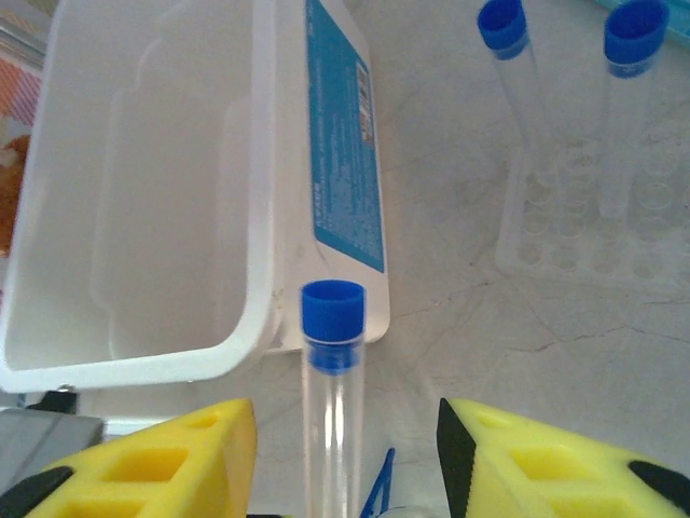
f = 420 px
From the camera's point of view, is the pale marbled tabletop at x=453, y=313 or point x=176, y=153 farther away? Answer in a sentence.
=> Given point x=176, y=153 and the pale marbled tabletop at x=453, y=313, the farther one from the lens is point x=176, y=153.
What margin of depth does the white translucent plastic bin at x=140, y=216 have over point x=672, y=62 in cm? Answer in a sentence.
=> The depth of the white translucent plastic bin at x=140, y=216 exceeds that of point x=672, y=62 by 11.2 centimetres.
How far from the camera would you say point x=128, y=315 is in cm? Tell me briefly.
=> The camera sees point x=128, y=315 at a depth of 34.3 centimetres.
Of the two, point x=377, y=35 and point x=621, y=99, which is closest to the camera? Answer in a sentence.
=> For point x=377, y=35 versus point x=621, y=99, closer to the camera is point x=621, y=99.
